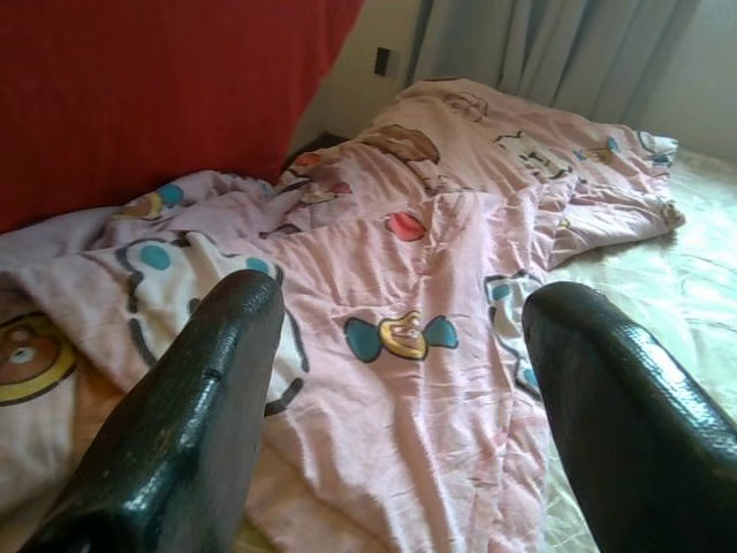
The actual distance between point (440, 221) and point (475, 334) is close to 190 mm.
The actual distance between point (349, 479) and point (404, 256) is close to 305 mm.
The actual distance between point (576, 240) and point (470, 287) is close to 279 mm.
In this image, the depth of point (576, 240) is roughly 755 mm.
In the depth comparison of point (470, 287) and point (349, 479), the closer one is point (349, 479).
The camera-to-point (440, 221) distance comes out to 662 mm.
